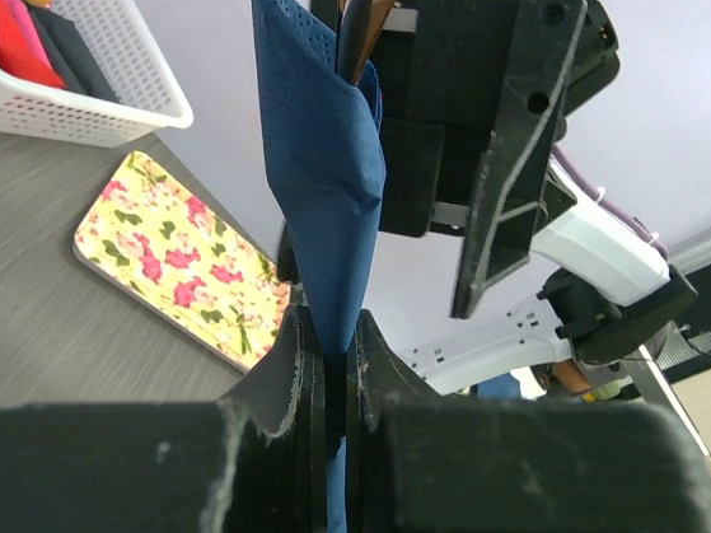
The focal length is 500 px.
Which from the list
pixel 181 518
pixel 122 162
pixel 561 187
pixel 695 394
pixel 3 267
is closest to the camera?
pixel 181 518

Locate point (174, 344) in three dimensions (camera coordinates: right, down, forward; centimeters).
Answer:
(-19.5, 8.4, 53.7)

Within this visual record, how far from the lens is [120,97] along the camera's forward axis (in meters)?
0.619

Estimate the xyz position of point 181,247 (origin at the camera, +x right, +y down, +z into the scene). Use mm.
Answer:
(-219, -24, 622)

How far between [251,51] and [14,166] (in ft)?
1.157

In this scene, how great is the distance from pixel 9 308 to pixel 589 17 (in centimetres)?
46.2

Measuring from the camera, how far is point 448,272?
87.0 centimetres

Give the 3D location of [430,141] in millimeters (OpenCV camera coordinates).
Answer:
(32, -53, 213)

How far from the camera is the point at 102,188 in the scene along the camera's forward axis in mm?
564

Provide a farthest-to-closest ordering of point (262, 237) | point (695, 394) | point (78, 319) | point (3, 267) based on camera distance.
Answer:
1. point (695, 394)
2. point (262, 237)
3. point (78, 319)
4. point (3, 267)

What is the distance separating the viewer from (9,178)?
469 mm

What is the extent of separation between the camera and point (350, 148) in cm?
10.8

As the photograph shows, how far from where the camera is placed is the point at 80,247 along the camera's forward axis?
49.0cm

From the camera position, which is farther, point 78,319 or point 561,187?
point 78,319

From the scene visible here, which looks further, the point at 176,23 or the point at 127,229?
the point at 176,23

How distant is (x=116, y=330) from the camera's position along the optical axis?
483 millimetres

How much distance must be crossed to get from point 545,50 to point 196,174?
2.279 feet

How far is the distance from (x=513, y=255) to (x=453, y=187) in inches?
1.71

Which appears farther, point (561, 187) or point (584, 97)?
point (561, 187)

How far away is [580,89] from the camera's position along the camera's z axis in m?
0.282

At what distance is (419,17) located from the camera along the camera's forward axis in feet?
0.654

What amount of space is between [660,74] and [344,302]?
75.0cm

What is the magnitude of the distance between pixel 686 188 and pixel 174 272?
0.741m
